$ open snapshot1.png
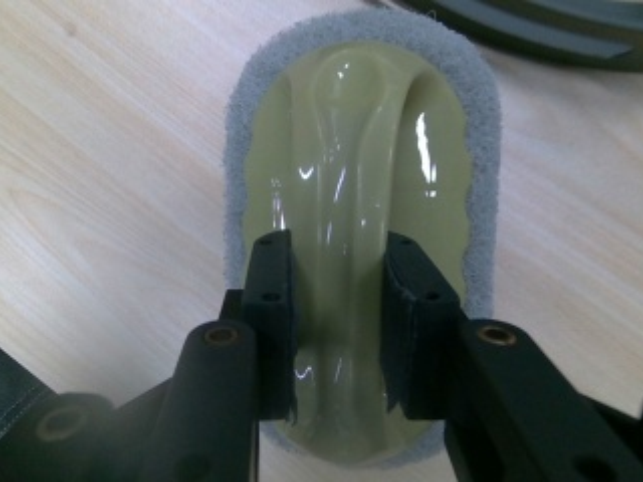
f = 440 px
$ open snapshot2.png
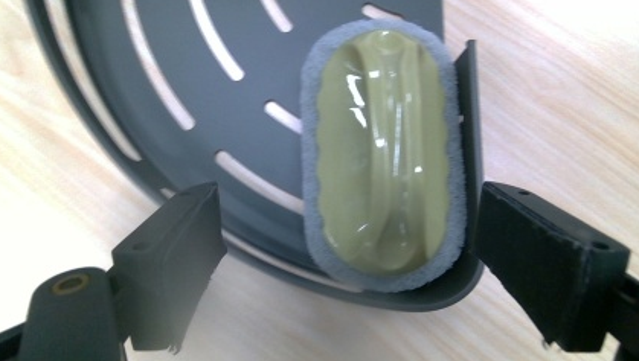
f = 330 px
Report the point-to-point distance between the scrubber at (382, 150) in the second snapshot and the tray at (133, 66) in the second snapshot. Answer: I'd say 15.8 cm.
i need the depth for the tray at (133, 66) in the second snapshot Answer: Approximately 19.6 cm.
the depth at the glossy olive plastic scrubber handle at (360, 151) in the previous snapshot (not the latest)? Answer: I'd say 9.8 cm.
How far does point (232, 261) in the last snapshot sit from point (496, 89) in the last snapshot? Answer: They're about 18.1 cm apart.
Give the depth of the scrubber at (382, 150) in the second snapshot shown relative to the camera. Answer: Roughly 13.9 cm.
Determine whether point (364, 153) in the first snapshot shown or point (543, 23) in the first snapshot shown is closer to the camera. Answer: Point (364, 153) in the first snapshot shown.
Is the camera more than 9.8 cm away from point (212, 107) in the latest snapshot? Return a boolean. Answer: True
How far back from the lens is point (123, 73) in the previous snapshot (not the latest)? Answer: 19.5 cm, roughly.
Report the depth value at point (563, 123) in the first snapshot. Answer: Approximately 19.1 cm.
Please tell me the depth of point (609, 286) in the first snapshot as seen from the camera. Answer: It's about 19.8 cm away.
